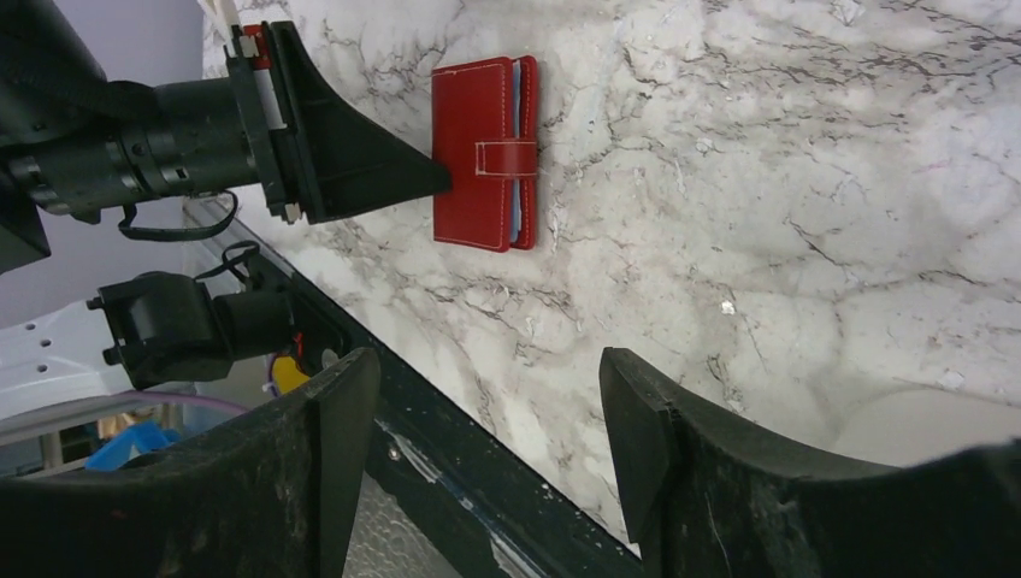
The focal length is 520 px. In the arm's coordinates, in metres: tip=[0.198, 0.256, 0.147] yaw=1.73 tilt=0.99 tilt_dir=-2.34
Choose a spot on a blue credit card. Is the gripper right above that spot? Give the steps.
Blue credit card: pixel (515, 204)
Spot straight below the gripper: (686, 301)
Gap right in the image ≈ -0.095 m
Gap up in the image ≈ 0.048 m
Image right, in the arm's axes = (cos(yaw), sin(yaw)) = (cos(1.73), sin(1.73)) = (-0.159, 0.987)
Image up, in the arm's axes = (-sin(yaw), cos(yaw)) = (-0.987, -0.159)
Move = gap right × image right + gap up × image up = -0.095 × (-0.159, 0.987) + 0.048 × (-0.987, -0.159) = (-0.032, -0.101) m
Target = tip + move = (0.198, 0.256) + (-0.032, -0.101) = (0.166, 0.155) m
Distance to move = √((-0.032)² + (-0.101)²) = 0.106 m
Lined up (within 0.02 m)? 0.106 ≥ 0.02, so no
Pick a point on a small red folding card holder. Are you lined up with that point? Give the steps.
Small red folding card holder: pixel (483, 90)
Spot straight below the gripper: (686, 301)
Gap right in the image ≈ -0.108 m
Gap up in the image ≈ 0.109 m
Image right, in the arm's axes = (cos(yaw), sin(yaw)) = (cos(1.73), sin(1.73)) = (-0.159, 0.987)
Image up, in the arm's axes = (-sin(yaw), cos(yaw)) = (-0.987, -0.159)
Move = gap right × image right + gap up × image up = -0.108 × (-0.159, 0.987) + 0.109 × (-0.987, -0.159) = (-0.090, -0.124) m
Target = tip + move = (0.198, 0.256) + (-0.090, -0.124) = (0.108, 0.132) m
Distance to move = √((-0.090)² + (-0.124)²) = 0.153 m
Lined up (within 0.02 m)? 0.153 ≥ 0.02, so no
